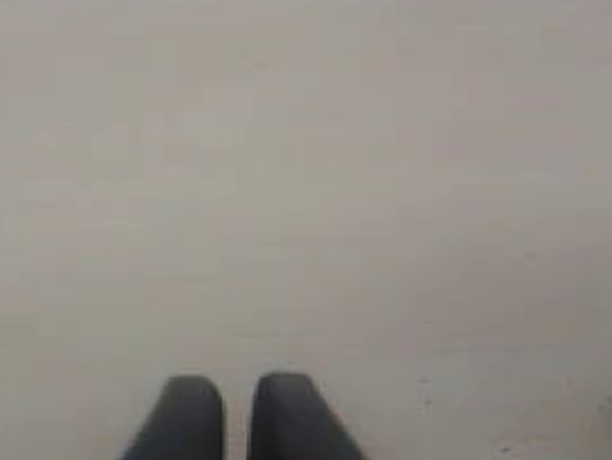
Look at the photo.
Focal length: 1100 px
Operator: So how far away from us is pixel column 68, row 81 in this picture?
1: 778 mm
2: 540 mm
3: 1119 mm
4: 1612 mm
Robot: 2: 540 mm
Operator: distance from pixel column 86, row 299 to pixel column 86, row 384?
1: 31 mm
2: 14 mm
3: 21 mm
4: 47 mm
Robot: 4: 47 mm
Operator: how far away is pixel column 480, row 155 from the camera in this shot
1: 488 mm
2: 1040 mm
3: 229 mm
Robot: 1: 488 mm
Operator: Which is nearer to the camera, would you say: pixel column 36, row 146 or pixel column 86, row 299?
1: pixel column 86, row 299
2: pixel column 36, row 146
Robot: 1: pixel column 86, row 299
